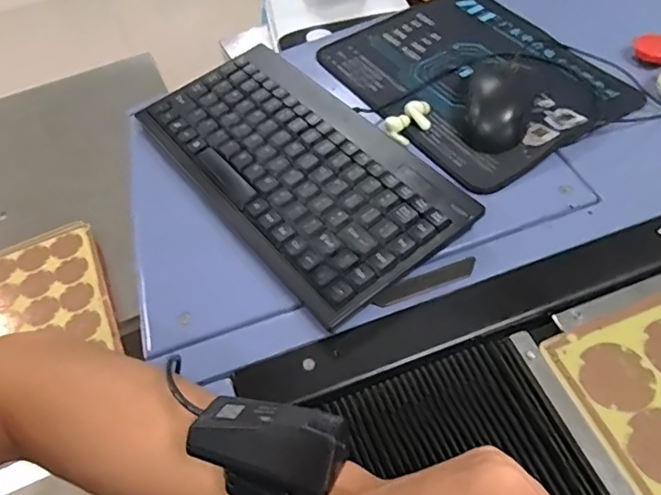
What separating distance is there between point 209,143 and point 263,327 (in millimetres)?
181

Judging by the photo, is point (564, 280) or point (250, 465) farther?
point (564, 280)

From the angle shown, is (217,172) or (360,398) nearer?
(360,398)

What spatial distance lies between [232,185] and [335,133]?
3.69 inches

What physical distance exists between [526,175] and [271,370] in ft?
0.847

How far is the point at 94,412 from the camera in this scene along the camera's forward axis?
0.307m

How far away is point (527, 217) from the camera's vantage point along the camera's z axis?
43.3cm

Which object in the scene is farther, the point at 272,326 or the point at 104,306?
the point at 104,306

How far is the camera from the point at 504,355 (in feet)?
1.200

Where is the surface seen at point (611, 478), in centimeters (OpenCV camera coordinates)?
(16.0, 13.1, 31.9)

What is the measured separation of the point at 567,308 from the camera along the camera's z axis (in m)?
0.386

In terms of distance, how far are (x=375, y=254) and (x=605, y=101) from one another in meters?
0.280

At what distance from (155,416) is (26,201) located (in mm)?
723

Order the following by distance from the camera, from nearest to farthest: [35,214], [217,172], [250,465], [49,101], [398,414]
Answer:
[250,465]
[398,414]
[217,172]
[35,214]
[49,101]

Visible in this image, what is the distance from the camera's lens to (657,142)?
0.473 meters

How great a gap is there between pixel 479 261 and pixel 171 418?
239 millimetres

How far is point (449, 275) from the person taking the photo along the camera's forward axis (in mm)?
406

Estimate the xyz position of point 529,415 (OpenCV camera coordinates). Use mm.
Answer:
(123, 104, 347)

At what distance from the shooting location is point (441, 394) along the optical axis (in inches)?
13.97

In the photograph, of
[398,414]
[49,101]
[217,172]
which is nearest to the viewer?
[398,414]

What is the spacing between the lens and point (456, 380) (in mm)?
358

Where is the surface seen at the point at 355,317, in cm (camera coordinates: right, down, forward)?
(1.7, 4.8, 38.5)

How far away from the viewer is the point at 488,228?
1.402 ft
